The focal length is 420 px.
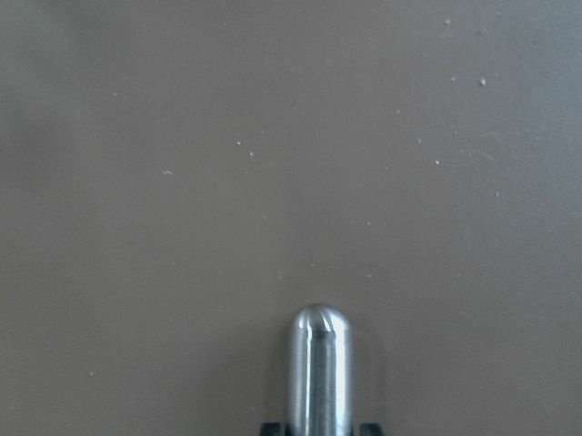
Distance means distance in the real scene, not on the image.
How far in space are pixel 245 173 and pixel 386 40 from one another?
0.277ft

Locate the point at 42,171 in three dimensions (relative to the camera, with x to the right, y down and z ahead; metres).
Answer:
(-0.104, -0.021, 0.176)

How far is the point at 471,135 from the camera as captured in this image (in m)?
0.178

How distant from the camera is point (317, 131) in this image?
178 mm

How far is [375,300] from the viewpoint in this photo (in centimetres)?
16.9

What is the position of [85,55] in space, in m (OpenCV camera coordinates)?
(-0.089, -0.071, 0.183)

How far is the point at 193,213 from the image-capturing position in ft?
0.570

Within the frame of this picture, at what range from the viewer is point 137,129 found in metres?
0.178

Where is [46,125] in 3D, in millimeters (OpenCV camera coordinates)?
(-103, -40, 179)

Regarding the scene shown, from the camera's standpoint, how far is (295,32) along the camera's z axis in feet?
0.604

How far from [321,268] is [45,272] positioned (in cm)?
11.1

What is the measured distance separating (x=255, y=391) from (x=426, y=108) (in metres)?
0.135

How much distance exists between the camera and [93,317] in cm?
16.8

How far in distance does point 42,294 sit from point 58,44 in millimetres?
107

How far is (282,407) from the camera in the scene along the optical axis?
0.535 feet

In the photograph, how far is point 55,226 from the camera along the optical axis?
173 millimetres

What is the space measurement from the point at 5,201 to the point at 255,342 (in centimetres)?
11.8

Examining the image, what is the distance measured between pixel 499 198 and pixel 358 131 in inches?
2.53
